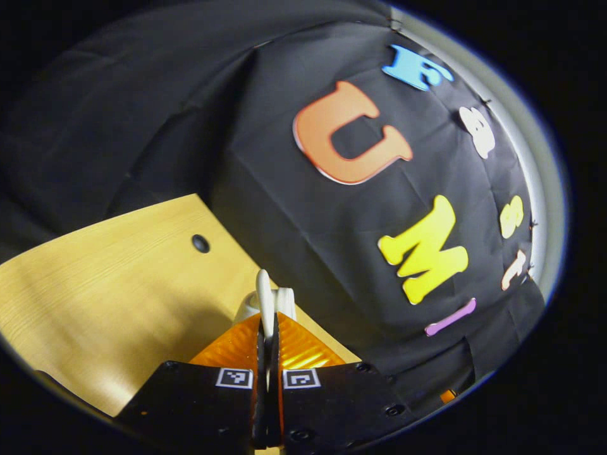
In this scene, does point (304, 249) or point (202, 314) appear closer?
point (202, 314)

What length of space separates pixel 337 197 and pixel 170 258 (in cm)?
40.6

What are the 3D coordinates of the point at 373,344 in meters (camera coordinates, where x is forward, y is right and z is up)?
(0.663, 0.312, -0.542)

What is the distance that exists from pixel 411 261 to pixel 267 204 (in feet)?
1.531

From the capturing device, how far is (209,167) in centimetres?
45.7

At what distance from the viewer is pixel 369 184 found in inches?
18.93

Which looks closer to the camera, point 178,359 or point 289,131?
point 178,359

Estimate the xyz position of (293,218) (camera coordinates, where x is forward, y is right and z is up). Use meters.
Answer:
(0.505, -0.024, 0.026)

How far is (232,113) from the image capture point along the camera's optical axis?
15.45 inches

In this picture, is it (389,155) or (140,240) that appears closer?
(140,240)

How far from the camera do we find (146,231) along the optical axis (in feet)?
0.941

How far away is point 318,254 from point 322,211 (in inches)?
5.31

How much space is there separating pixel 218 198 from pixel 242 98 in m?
0.304

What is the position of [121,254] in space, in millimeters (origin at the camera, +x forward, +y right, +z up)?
(211, -277, -49)

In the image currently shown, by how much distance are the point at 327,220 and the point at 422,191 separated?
0.292 meters

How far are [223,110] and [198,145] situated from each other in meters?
0.126

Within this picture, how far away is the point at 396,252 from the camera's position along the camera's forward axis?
1.757 feet

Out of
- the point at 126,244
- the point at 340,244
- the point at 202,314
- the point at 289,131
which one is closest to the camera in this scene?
the point at 126,244

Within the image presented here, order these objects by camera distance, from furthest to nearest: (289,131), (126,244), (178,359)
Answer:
(289,131) > (126,244) > (178,359)

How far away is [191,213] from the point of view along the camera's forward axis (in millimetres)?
441

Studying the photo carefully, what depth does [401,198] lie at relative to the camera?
1.611ft

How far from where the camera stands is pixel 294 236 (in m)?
0.521

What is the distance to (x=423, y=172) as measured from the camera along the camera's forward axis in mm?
468
